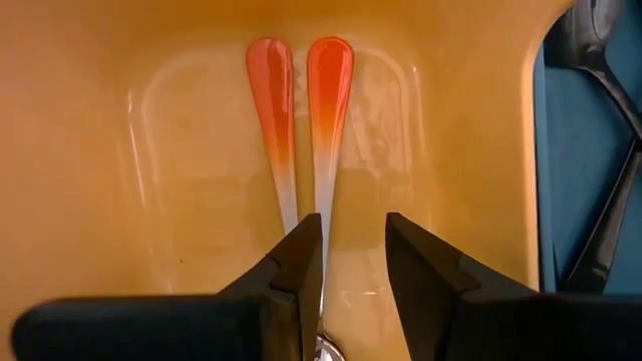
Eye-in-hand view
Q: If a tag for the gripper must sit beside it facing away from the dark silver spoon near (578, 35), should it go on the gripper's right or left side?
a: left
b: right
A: a
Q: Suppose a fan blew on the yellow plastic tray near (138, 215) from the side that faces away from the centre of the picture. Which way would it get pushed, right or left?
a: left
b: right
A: b
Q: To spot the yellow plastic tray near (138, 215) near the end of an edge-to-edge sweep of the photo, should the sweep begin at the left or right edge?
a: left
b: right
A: b
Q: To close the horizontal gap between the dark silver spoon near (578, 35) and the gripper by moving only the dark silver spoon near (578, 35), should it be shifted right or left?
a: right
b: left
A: b
